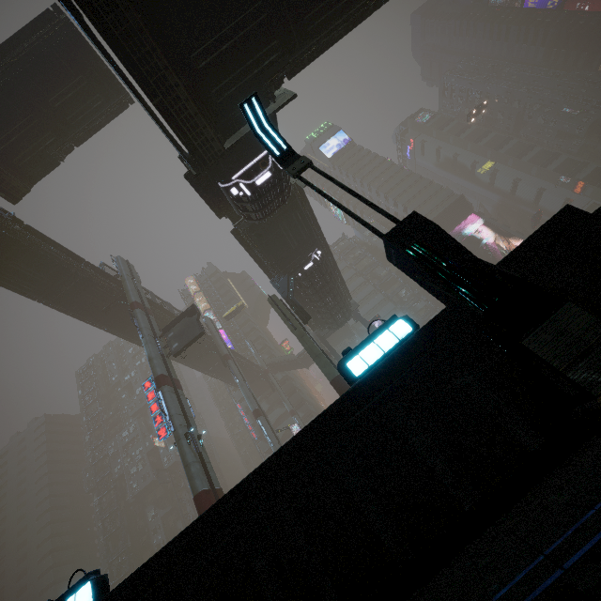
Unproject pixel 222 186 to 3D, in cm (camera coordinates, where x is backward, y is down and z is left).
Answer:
(-1467, -557, 383)

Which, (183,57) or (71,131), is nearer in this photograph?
(183,57)

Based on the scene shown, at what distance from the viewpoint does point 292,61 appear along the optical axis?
12367mm

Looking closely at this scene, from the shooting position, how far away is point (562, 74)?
77250 millimetres

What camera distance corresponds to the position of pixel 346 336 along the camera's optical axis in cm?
5900

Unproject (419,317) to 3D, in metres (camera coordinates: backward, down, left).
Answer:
(-60.50, 3.50, -23.92)

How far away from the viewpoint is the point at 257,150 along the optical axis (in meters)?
15.2

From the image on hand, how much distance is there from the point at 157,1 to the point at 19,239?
23227 mm

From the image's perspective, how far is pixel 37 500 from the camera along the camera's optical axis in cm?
7325

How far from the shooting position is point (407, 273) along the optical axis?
14.0 ft

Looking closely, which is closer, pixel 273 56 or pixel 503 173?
pixel 273 56

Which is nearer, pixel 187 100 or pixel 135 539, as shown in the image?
pixel 187 100

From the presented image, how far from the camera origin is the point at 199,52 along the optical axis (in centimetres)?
1057

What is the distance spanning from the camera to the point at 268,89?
12594 mm

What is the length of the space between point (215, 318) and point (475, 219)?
64994 mm

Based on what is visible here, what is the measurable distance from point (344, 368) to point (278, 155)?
4.40m

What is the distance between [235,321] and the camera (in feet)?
234

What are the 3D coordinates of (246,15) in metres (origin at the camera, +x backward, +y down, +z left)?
(-10.64, -10.09, 1.91)

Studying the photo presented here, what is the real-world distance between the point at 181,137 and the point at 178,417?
17.5 m

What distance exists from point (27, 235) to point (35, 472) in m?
86.9

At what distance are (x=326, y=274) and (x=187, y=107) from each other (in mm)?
16926

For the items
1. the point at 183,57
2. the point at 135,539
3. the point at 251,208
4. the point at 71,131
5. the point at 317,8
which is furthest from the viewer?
the point at 135,539

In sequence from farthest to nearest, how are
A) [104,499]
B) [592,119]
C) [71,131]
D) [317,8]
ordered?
[592,119]
[104,499]
[71,131]
[317,8]
